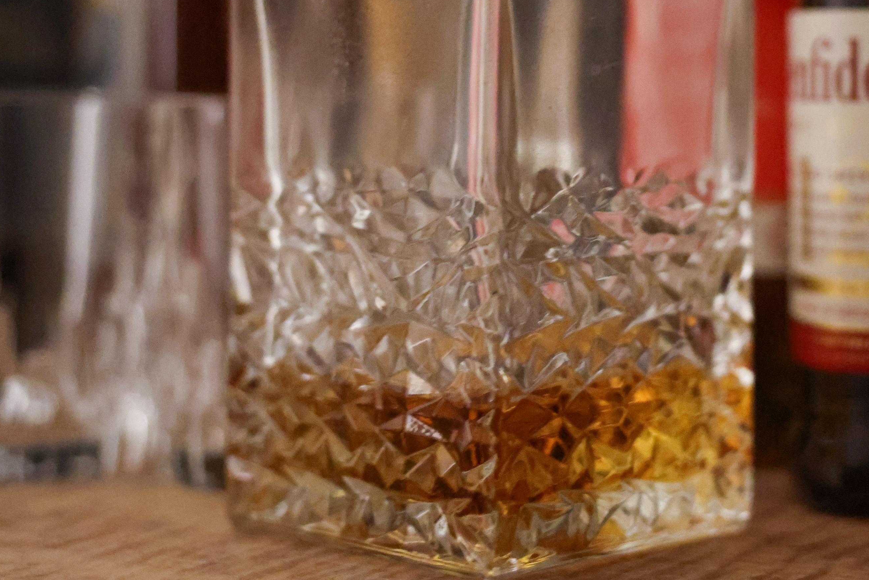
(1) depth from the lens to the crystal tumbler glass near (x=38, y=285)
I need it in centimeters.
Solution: That's 57.5 centimeters.
